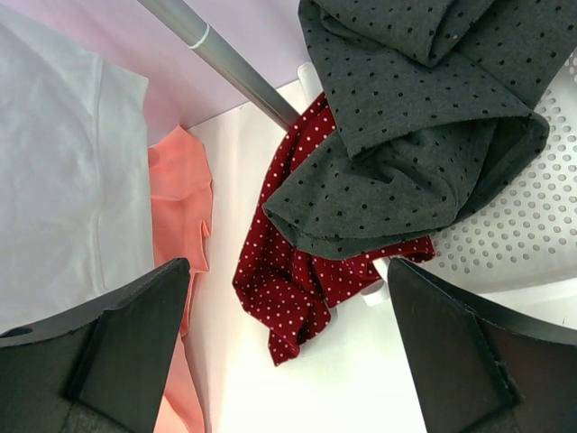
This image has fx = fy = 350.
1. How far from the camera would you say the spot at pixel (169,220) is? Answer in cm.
59.2
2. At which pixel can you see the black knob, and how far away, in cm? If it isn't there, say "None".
None
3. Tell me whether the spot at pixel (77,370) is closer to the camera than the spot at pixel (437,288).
Yes
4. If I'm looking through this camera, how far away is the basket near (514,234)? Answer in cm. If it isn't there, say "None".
34.0
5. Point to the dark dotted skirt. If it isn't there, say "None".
(406,135)
